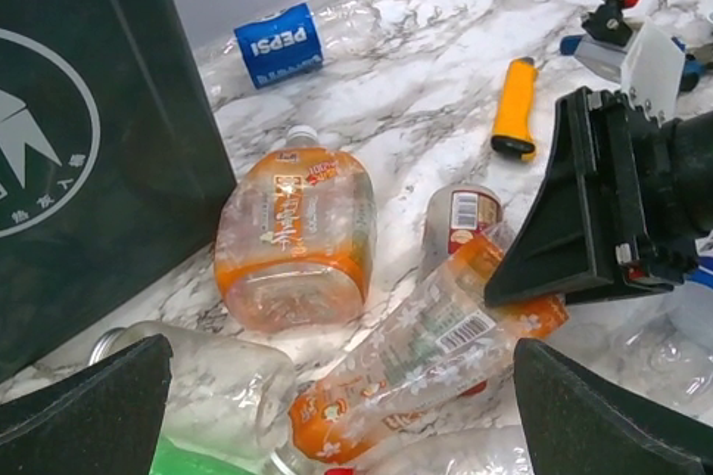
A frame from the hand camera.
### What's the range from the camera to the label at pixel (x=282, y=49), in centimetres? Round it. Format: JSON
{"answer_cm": 56}

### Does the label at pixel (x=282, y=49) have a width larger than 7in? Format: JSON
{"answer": false}

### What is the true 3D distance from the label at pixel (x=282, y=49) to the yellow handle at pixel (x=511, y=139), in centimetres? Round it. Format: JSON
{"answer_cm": 24}

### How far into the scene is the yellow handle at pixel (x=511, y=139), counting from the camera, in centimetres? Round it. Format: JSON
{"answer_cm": 48}

